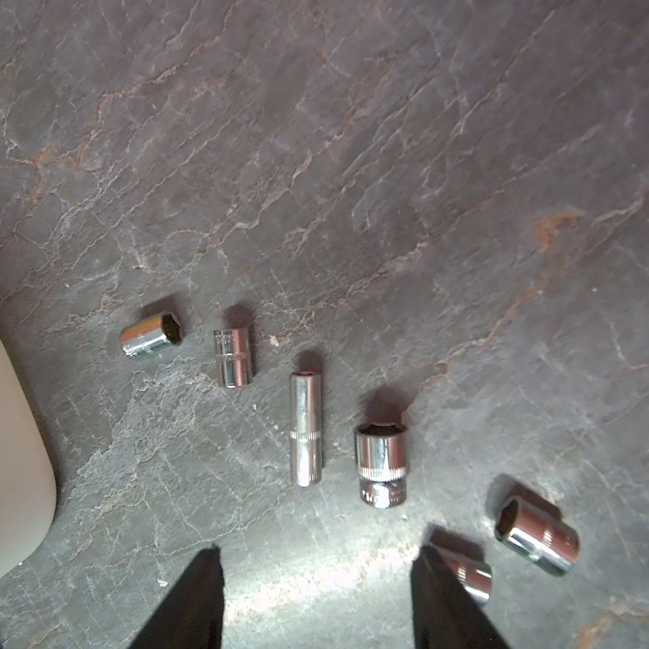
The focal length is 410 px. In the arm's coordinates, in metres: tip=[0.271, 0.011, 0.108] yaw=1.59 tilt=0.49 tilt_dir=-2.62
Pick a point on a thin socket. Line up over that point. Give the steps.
Thin socket: at (304, 434)
Going straight down, the gripper lands at: (359, 466)
Gap right in the picture ~ -0.026 m
Gap up in the picture ~ 0.009 m
Picture right, in the arm's axes = (cos(yaw), sin(yaw)) = (cos(1.59), sin(1.59)) = (-0.019, 1.000)
Picture up, in the arm's axes = (-sin(yaw), cos(yaw)) = (-1.000, -0.019)
Move = gap right * picture right + gap up * picture up = -0.026 * (-0.019, 1.000) + 0.009 * (-1.000, -0.019) = (-0.009, -0.026) m
New position = tip + move = (0.271, 0.011) + (-0.009, -0.026) = (0.262, -0.015) m
Distance to move = sqrt((-0.009)**2 + (-0.026)**2) = 0.028 m
Lined up to begin with (within 0.02 m)? 0.028 >= 0.02, so no
